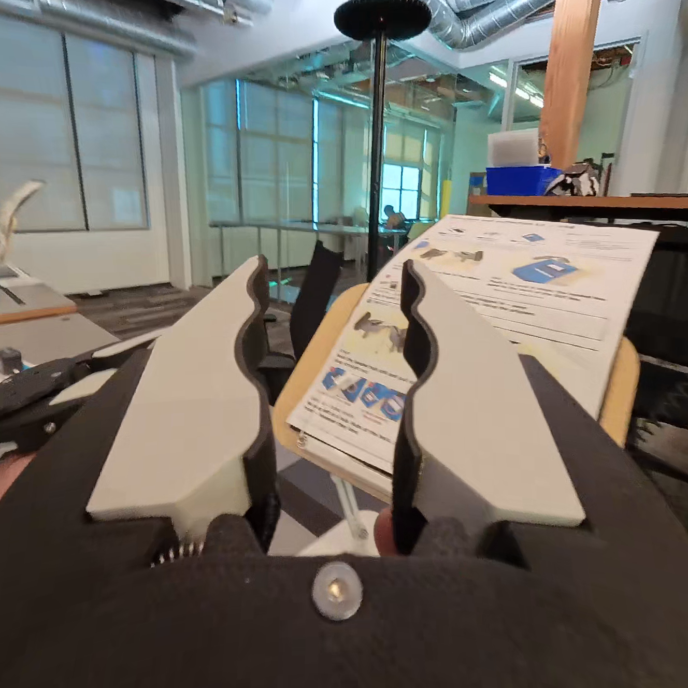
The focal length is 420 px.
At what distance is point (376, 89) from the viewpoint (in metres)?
1.70

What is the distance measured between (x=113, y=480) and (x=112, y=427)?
0.01 meters

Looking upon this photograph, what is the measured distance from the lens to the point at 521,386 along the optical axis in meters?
0.09

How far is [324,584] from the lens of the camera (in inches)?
2.15

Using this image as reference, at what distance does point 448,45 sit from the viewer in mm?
3183

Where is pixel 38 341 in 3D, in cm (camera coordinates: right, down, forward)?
(-104.2, -2.0, 140.5)

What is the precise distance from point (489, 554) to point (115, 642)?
0.171ft

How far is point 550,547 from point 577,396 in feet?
1.19

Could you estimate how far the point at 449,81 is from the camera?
4.65 metres

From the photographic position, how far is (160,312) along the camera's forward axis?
171.09 inches

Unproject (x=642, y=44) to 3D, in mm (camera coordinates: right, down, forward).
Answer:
(2175, -2201, 2882)

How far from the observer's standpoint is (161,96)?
4.67 metres

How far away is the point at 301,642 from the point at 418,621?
1.3cm

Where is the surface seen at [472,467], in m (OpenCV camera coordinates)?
(0.021, 0.019, 0.071)

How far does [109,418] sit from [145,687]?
0.146 feet

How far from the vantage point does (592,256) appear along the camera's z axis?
483mm

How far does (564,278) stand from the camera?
0.46m
